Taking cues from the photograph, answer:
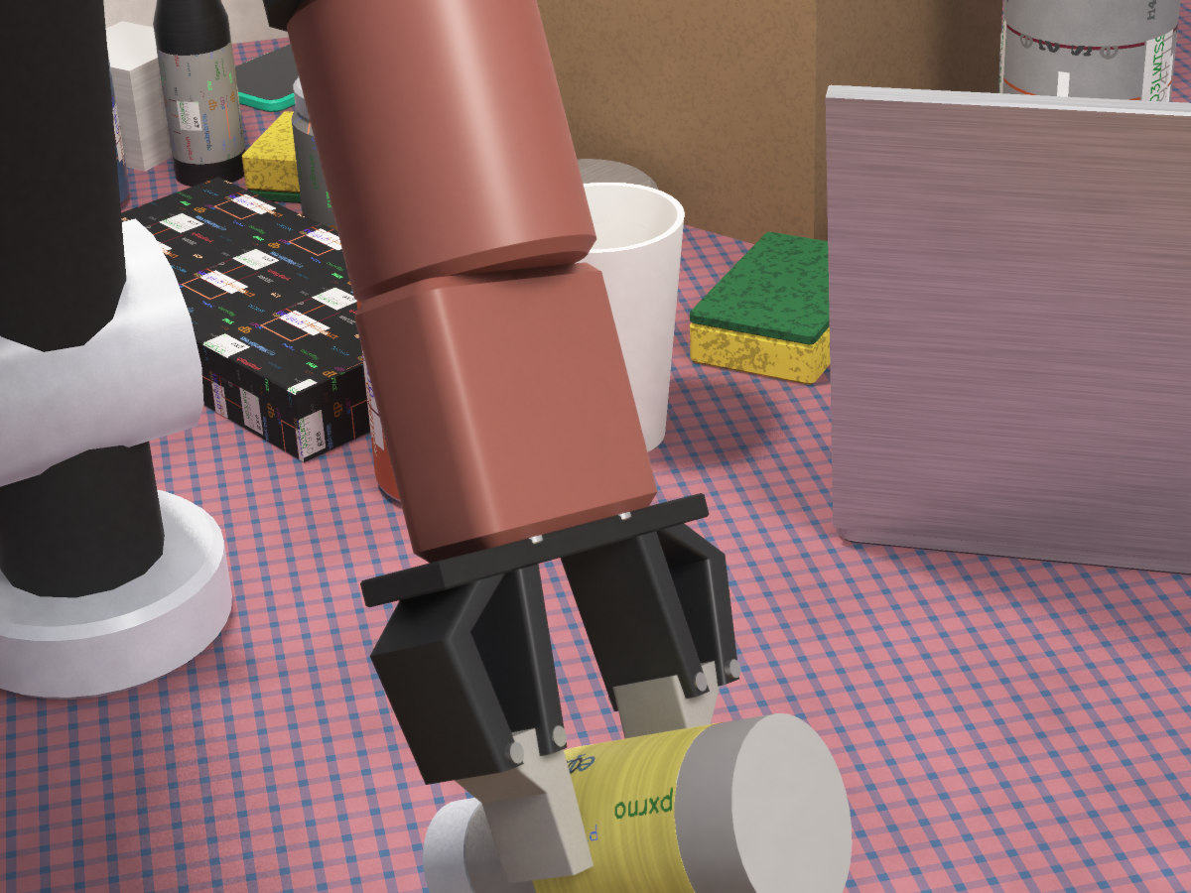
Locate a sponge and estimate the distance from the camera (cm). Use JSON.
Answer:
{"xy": [768, 313], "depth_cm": 107.6}

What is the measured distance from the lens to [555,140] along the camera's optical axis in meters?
0.497

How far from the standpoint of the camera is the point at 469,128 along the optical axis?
484mm

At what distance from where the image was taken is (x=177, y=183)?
131.4 centimetres

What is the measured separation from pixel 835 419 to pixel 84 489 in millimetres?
300

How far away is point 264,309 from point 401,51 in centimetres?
61.0

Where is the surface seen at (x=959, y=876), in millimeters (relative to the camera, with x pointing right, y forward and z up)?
(125, 766, -148)

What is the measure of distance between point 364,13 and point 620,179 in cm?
72.5

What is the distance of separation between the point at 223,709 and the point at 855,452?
27.5cm

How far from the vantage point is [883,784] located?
0.810m

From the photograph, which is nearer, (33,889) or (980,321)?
(33,889)

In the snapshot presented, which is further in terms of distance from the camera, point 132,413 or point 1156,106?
point 132,413

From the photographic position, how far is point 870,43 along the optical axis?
117.2 cm

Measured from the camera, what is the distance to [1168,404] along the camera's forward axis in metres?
0.862

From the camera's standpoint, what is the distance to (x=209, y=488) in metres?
1.010

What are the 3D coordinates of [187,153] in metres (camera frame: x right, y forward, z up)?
(-0.238, 1.298, 0.171)

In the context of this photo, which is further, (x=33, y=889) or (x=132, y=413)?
(x=132, y=413)

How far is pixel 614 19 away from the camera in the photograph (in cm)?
120.2
